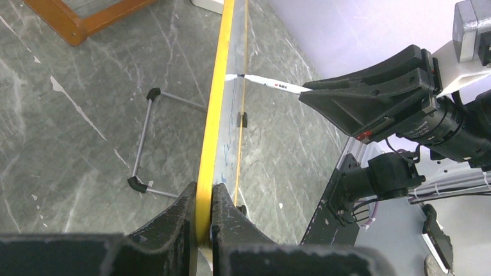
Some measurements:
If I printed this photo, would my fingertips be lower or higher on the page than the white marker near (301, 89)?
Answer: lower
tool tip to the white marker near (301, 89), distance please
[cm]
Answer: 23.4 cm
